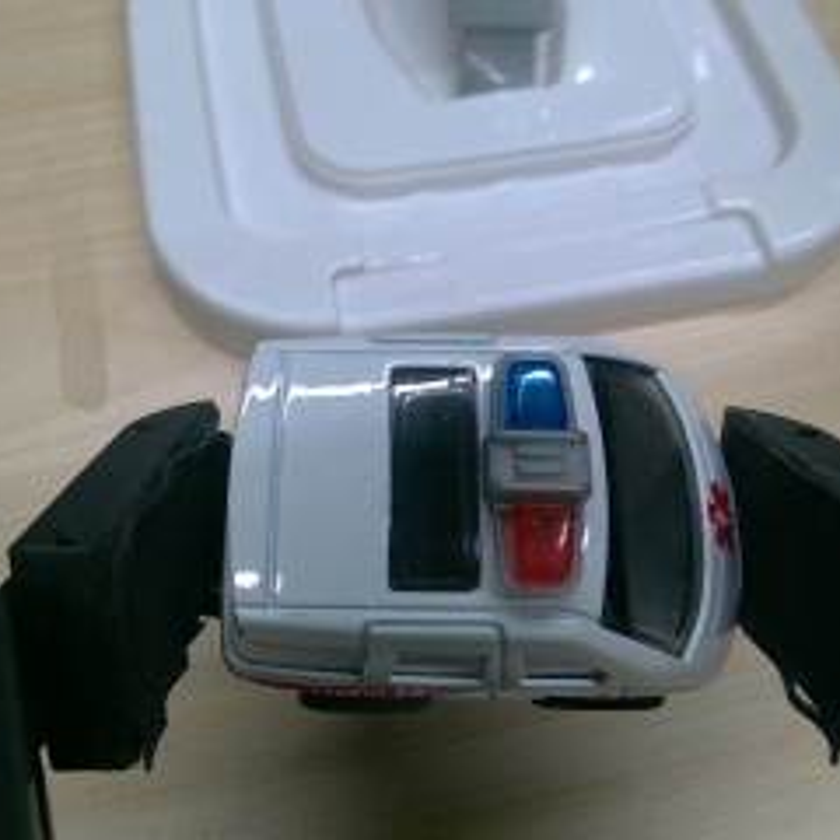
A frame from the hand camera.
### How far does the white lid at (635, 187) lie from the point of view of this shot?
approx. 17.4 cm

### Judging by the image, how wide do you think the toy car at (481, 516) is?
approx. 5.4 cm

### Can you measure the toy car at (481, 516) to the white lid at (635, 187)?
approx. 12.3 cm

